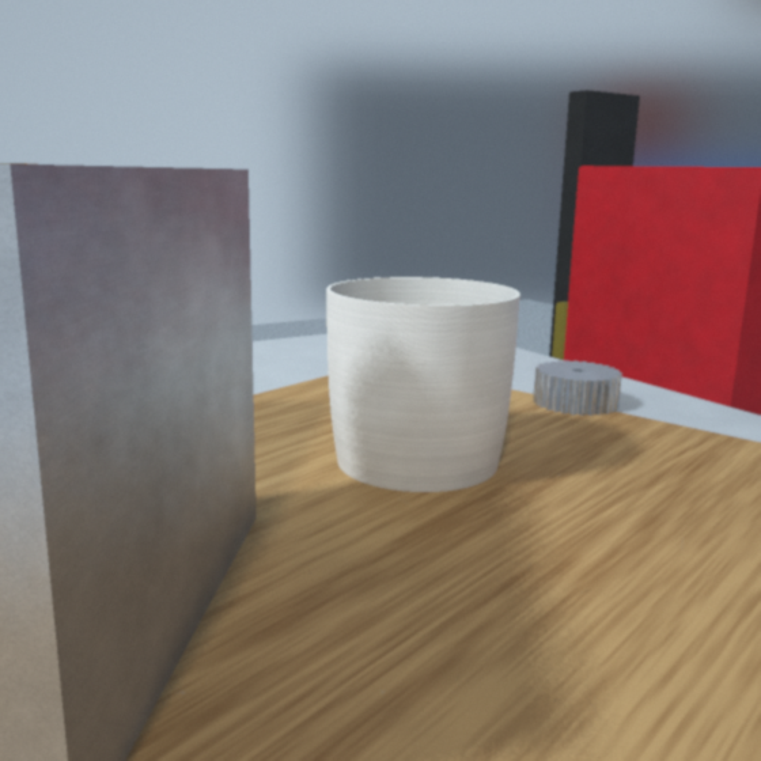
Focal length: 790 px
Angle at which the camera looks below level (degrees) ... 15°
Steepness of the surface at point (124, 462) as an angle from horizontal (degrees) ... 90°
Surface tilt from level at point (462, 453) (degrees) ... 83°
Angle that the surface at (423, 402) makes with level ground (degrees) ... 87°
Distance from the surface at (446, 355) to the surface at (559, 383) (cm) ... 16.3 cm
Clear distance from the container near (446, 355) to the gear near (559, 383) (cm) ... 8.2 cm
